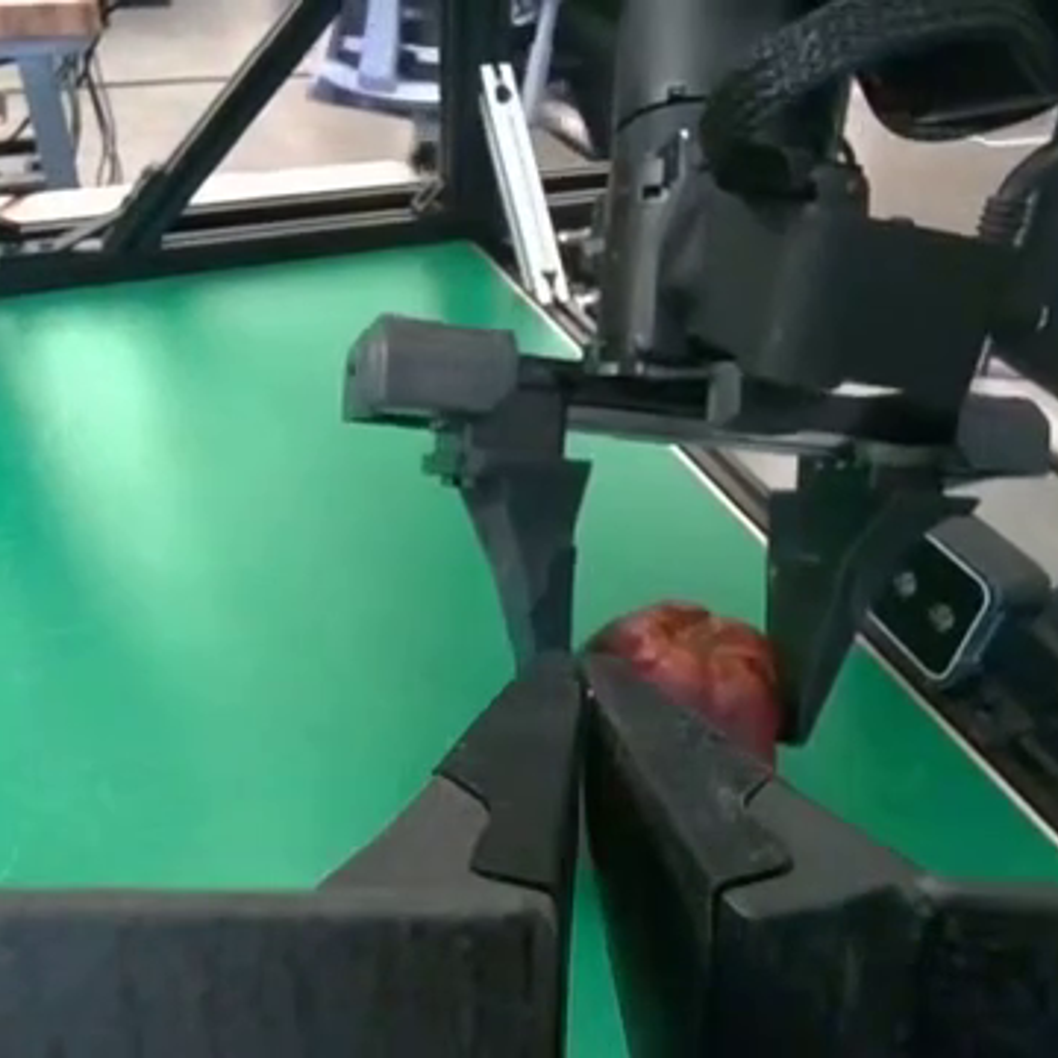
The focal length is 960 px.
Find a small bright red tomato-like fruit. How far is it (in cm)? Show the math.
Pixel: (697, 650)
Endpoints: (629, 614), (779, 707)
Size in pixels = √((779 − 629)² + (707 − 614)²) = 176 px
True size ≈ 4.5 cm
Distance = focal length × true size ÷ size in pixels = 960 × 4.5 ÷ 176 = 24.5 cm
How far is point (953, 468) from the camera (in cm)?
24.0
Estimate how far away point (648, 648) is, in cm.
23.9
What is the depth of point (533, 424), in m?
0.221
